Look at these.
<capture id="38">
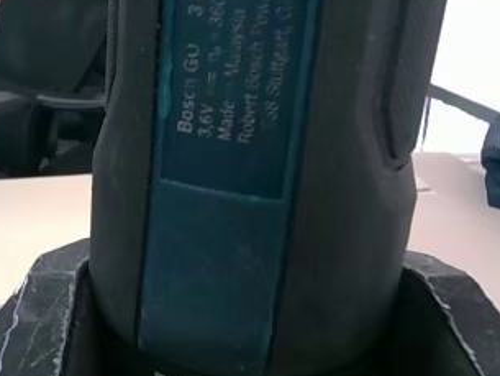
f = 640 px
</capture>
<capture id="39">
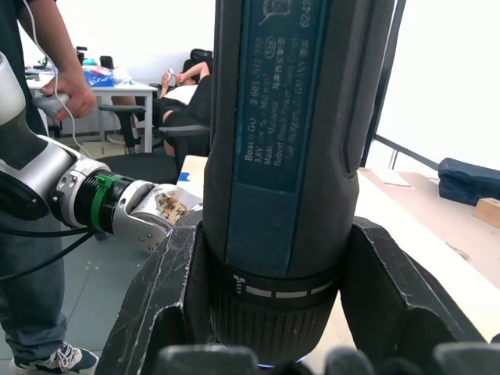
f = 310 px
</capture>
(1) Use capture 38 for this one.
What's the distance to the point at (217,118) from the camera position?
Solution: 6.1 cm
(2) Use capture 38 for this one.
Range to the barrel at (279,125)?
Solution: 6.0 cm
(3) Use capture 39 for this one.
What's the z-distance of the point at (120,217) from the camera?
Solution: 25.3 cm
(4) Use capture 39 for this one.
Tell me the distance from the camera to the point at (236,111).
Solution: 6.3 cm
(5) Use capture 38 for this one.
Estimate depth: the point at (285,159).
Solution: 6.1 cm
